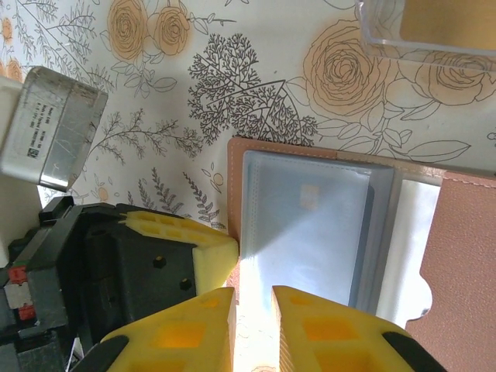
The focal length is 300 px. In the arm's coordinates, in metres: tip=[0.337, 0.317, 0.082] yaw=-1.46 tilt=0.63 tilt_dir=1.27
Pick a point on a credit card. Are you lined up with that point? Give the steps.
Credit card: pixel (311, 225)
Going straight down, the gripper lands at: (319, 243)
Error right in the picture ~ -0.003 m
Error up in the picture ~ 0.007 m
Picture right, in the arm's axes = (cos(yaw), sin(yaw)) = (cos(-1.46), sin(-1.46)) = (0.111, -0.994)
Picture up, in the arm's axes = (-sin(yaw), cos(yaw)) = (0.994, 0.111)
Move = error right * picture right + error up * picture up = -0.003 * (0.111, -0.994) + 0.007 * (0.994, 0.111) = (0.007, 0.004) m
Target = tip + move = (0.337, 0.317) + (0.007, 0.004) = (0.344, 0.321) m
Length of the move = sqrt(0.007**2 + 0.004**2) = 0.008 m
Lined up (within 0.02 m)? 0.008 < 0.02, so yes
